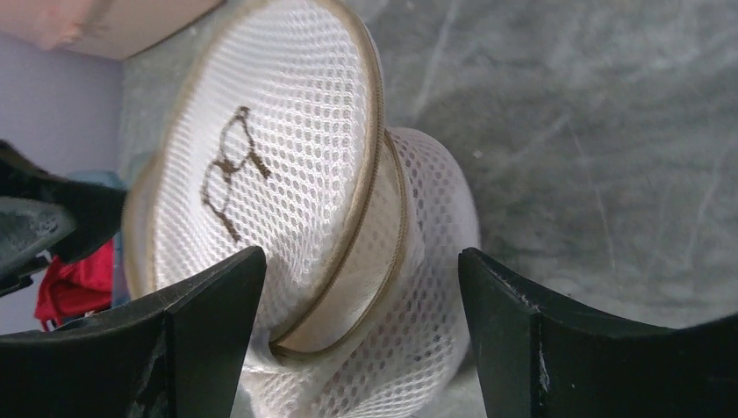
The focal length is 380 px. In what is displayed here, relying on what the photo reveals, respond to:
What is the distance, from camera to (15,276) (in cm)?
23.2

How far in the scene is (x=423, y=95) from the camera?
8.75 inches

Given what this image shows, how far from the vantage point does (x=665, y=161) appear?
5.56 inches

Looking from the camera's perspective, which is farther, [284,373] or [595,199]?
[595,199]

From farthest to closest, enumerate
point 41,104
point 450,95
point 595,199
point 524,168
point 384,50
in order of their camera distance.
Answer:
point 41,104 → point 384,50 → point 450,95 → point 524,168 → point 595,199

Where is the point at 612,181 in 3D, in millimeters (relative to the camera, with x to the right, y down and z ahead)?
(100, -11, 154)

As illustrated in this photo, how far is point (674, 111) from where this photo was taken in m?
0.140

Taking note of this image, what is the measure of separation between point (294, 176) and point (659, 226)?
0.140 m

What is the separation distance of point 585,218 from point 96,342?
0.554 feet

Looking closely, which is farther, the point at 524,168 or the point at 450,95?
the point at 450,95

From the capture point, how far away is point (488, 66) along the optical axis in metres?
0.194

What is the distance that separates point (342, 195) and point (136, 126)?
2.082 feet

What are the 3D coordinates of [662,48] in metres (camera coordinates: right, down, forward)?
(0.114, -0.062, 0.143)

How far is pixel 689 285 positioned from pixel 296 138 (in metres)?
0.154

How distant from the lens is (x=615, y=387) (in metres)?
0.054

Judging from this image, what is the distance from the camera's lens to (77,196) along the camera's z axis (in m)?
0.257

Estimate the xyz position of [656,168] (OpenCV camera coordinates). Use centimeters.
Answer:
(11.1, -1.6, 14.3)

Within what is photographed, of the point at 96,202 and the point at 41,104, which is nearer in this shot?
the point at 96,202

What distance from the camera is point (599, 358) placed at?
55 mm

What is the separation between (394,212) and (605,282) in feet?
0.316

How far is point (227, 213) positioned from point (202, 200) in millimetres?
25

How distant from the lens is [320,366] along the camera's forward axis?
0.417ft

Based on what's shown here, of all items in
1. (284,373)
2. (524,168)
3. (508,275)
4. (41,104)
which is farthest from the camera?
(41,104)
